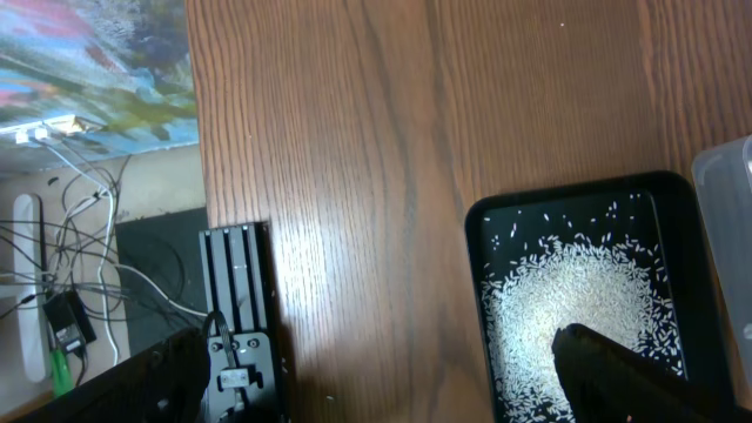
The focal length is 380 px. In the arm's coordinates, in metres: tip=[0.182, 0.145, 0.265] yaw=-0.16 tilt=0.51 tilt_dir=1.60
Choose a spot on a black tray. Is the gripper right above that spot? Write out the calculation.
Black tray: at (672, 230)
Where the gripper would land: (407, 259)
Error right in the image ≈ 0.230 m
Error up in the image ≈ 0.031 m
Image right, in the arm's axes = (cos(yaw), sin(yaw)) = (cos(-0.16), sin(-0.16)) = (0.987, -0.159)
Image up, in the arm's axes = (-sin(yaw), cos(yaw)) = (0.159, 0.987)
Move = error right × image right + error up × image up = 0.230 × (0.987, -0.159) + 0.031 × (0.159, 0.987) = (0.232, -0.006) m
Target = tip + move = (0.182, 0.145) + (0.232, -0.006) = (0.414, 0.139) m
Length of the move = √(0.232² + (-0.006)²) = 0.232 m
Lined up (within 0.02 m)? 0.232 ≥ 0.02, so no
